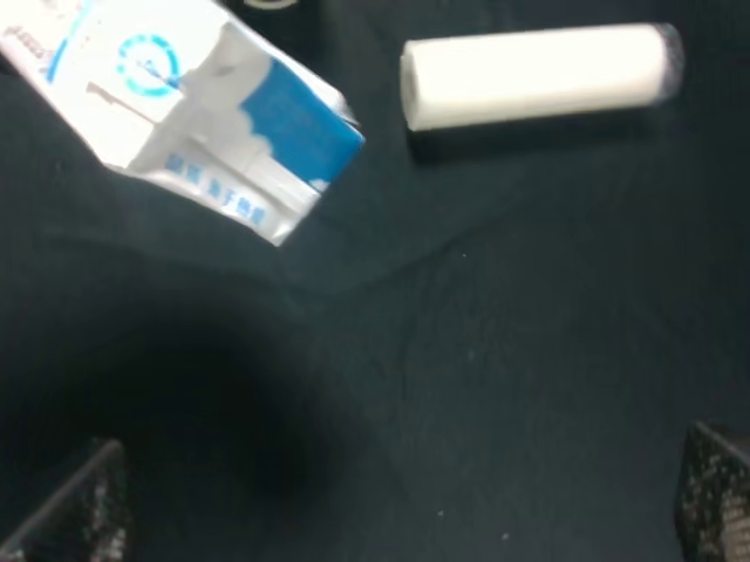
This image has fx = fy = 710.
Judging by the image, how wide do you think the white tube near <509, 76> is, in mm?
Probably around 49 mm.
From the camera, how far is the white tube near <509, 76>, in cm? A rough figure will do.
41 cm, roughly.
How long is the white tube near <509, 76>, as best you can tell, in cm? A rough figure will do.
Around 18 cm, longest side.
